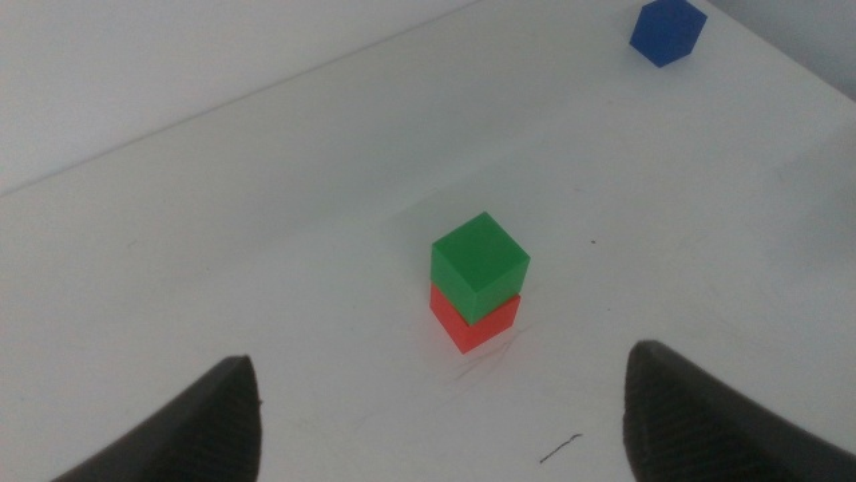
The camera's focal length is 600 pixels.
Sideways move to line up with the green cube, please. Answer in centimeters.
It's 3.1 cm right.
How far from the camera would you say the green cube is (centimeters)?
Somewhere near 41.2 cm.
